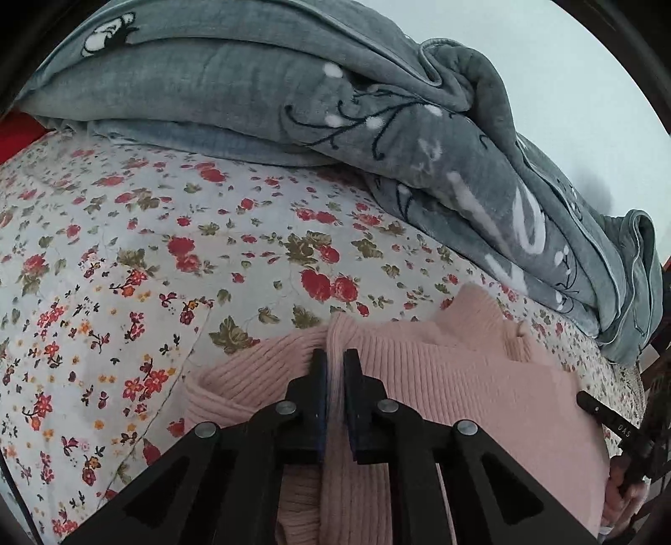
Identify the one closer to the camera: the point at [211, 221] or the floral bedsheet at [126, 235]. It looks like the floral bedsheet at [126, 235] is nearer.
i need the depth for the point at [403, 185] Looks like 24.9cm.
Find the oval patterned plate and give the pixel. I can't answer that: there isn't an oval patterned plate in the photo.
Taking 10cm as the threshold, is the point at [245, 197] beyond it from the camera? Yep
